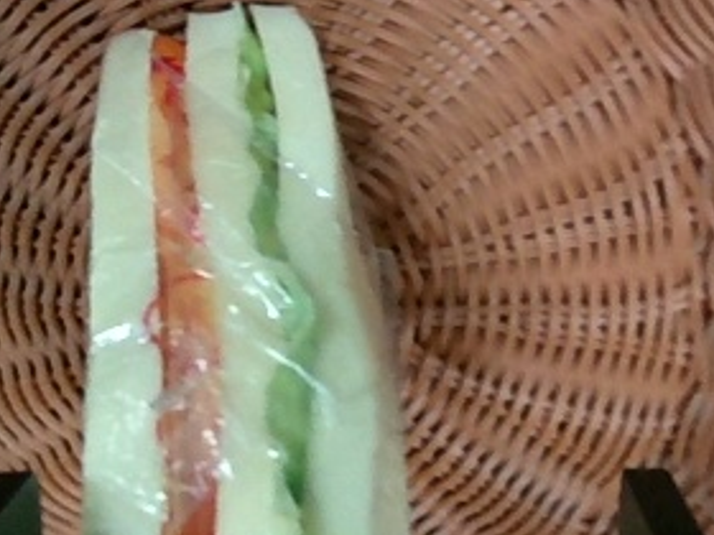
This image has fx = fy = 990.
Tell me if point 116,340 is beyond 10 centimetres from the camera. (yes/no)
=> yes
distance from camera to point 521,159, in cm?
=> About 23.6 centimetres.
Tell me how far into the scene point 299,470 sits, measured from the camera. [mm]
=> About 166 millimetres from the camera.
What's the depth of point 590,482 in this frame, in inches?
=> About 10.0 inches.
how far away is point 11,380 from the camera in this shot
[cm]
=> That's 27.1 centimetres.
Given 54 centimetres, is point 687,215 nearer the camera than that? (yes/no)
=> yes
